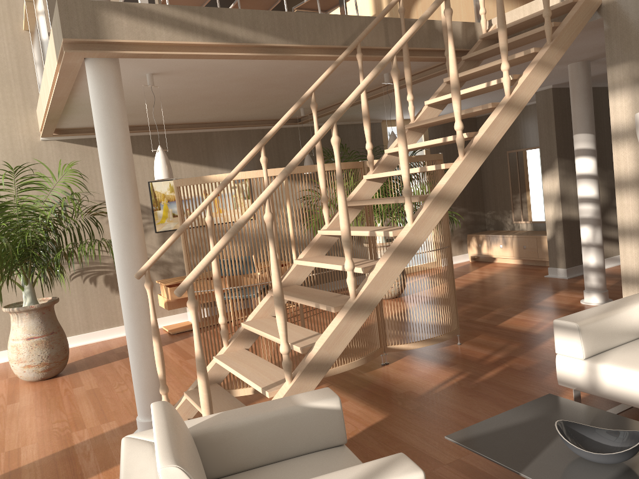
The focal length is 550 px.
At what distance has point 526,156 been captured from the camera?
28.0 ft

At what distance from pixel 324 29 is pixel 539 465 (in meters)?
3.10

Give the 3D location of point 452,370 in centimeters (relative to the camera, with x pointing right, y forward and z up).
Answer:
(100, 415, -99)

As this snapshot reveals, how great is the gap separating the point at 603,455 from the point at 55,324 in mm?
4744

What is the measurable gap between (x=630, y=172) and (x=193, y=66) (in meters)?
3.19

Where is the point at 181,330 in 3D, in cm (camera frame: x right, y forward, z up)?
(-160, 644, -106)

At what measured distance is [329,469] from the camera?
6.92ft

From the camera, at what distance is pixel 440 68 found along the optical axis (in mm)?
5122

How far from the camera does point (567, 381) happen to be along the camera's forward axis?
3.12m

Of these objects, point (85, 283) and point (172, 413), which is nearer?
point (172, 413)

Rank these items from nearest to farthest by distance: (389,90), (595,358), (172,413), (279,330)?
(172,413) → (279,330) → (595,358) → (389,90)

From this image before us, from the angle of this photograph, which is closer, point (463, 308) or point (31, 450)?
point (31, 450)

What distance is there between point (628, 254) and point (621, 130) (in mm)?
855

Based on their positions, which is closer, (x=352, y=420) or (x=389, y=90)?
(x=352, y=420)

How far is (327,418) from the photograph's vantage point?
2314 mm

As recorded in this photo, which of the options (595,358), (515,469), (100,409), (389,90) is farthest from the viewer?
(389,90)

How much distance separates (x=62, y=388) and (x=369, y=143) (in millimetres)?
3399

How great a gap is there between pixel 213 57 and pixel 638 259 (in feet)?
10.5

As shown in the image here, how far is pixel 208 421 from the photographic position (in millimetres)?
2242

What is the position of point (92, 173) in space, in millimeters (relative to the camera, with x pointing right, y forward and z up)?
(-2654, 6456, 775)

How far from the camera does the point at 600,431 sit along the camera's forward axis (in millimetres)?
2217

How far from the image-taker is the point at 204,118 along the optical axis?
670cm

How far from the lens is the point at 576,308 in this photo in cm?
550
